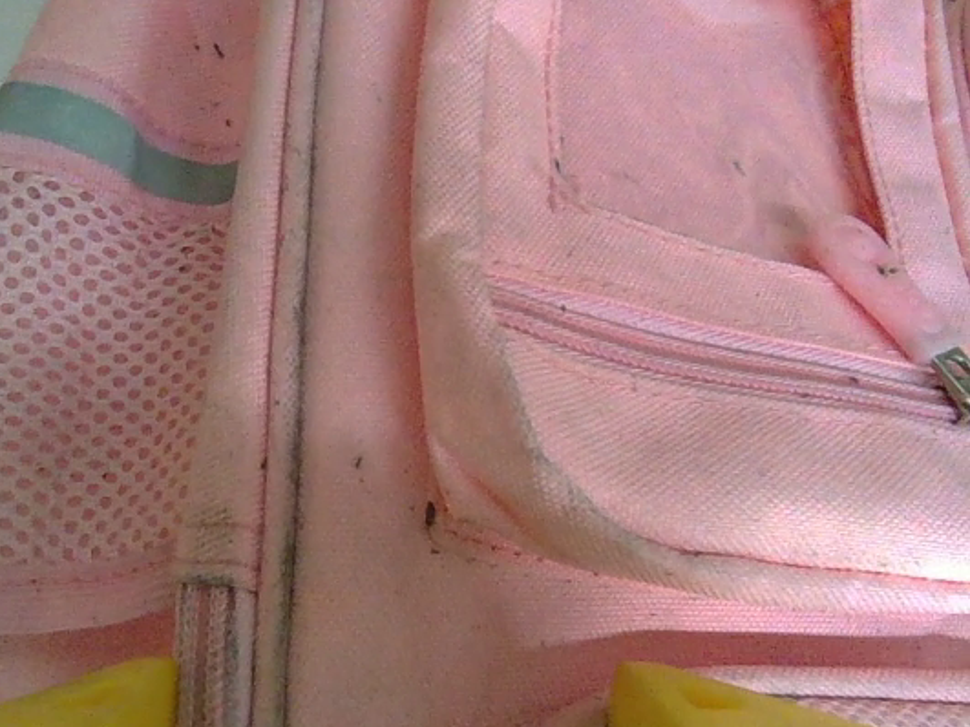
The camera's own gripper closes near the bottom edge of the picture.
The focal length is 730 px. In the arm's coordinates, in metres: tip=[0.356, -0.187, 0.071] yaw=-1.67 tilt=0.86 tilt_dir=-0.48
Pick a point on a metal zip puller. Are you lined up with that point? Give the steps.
Metal zip puller: pixel (852, 252)
Where the gripper would land if it went straight down: (386, 697)
Offset right in the picture ≈ 0.096 m
Offset up in the picture ≈ 0.085 m
Picture right, in the arm's axes = (cos(yaw), sin(yaw)) = (cos(-1.67), sin(-1.67)) = (-0.099, -0.995)
Picture up, in the arm's axes = (-sin(yaw), cos(yaw)) = (0.995, -0.099)
Move = offset right · picture right + offset up · picture up = 0.096 · (-0.099, -0.995) + 0.085 · (0.995, -0.099) = (0.075, -0.104) m
Goal = tip + move = (0.356, -0.187) + (0.075, -0.104) = (0.431, -0.291) m
Length of the move = √(0.075² + (-0.104)²) = 0.128 m
Lined up (within 0.02 m)? 0.128 ≥ 0.02, so no
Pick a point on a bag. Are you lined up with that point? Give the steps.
Bag: pixel (430, 421)
Where the gripper would land if it went straight down: (386, 697)
Offset right in the picture ≈ 0.004 m
Offset up in the picture ≈ 0.038 m
Picture right, in the arm's axes = (cos(yaw), sin(yaw)) = (cos(-1.67), sin(-1.67)) = (-0.099, -0.995)
Picture up, in the arm's axes = (-sin(yaw), cos(yaw)) = (0.995, -0.099)
Move = offset right · picture right + offset up · picture up = 0.004 · (-0.099, -0.995) + 0.038 · (0.995, -0.099) = (0.037, -0.008) m
Goal = tip + move = (0.356, -0.187) + (0.037, -0.008) = (0.393, -0.195) m
Length of the move = √(0.037² + (-0.008)²) = 0.038 m
Lined up (within 0.02 m)? 0.038 ≥ 0.02, so no
